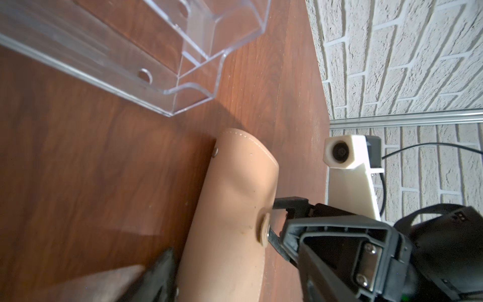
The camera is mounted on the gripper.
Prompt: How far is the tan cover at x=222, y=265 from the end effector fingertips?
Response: The tan cover at x=222, y=265 is 0.5 in away.

